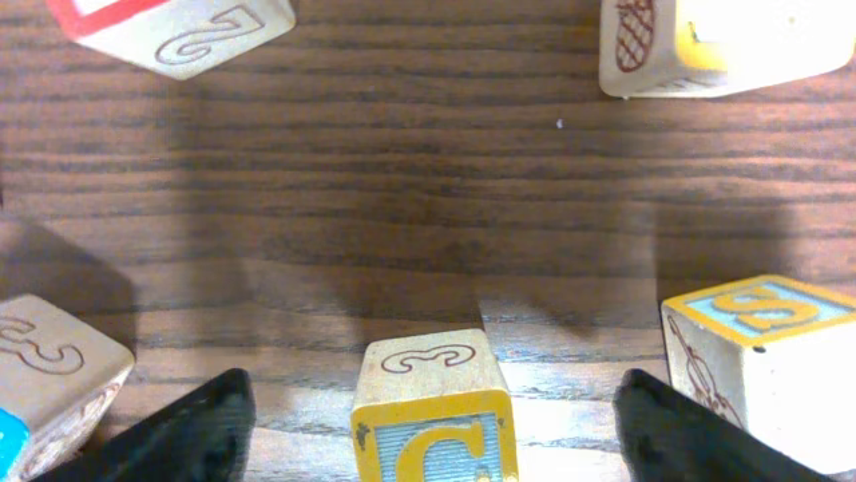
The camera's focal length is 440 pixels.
Suppose the red-lettered block at (177, 38) and the cube at (432, 422) trade spots. Would the red-lettered block at (177, 38) then be the one farther left in the image?

no

With sorted(objs, key=lambda o: o.x), would the red-lettered block at (177, 38) appear after or before a detection at the image's centre column?

before

